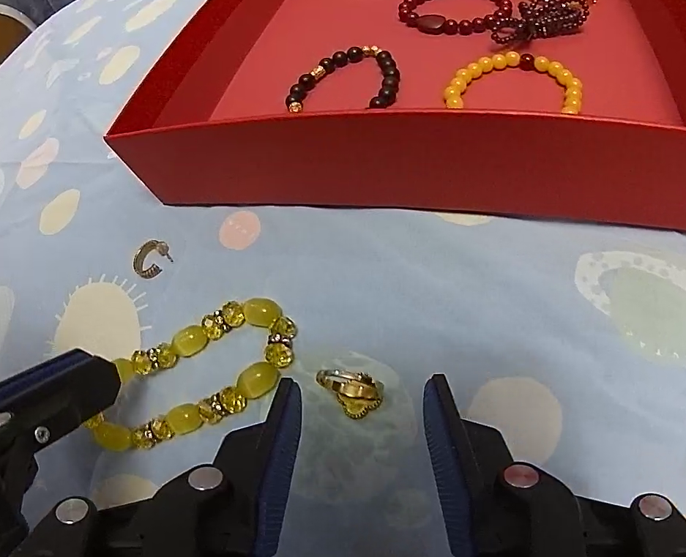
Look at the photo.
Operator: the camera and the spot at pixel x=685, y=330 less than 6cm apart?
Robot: No.
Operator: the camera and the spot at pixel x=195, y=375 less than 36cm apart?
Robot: Yes.
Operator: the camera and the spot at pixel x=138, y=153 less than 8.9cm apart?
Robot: No.
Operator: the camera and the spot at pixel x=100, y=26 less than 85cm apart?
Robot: Yes.
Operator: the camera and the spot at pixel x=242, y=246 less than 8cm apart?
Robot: No.
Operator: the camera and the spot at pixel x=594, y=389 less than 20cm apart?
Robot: Yes.
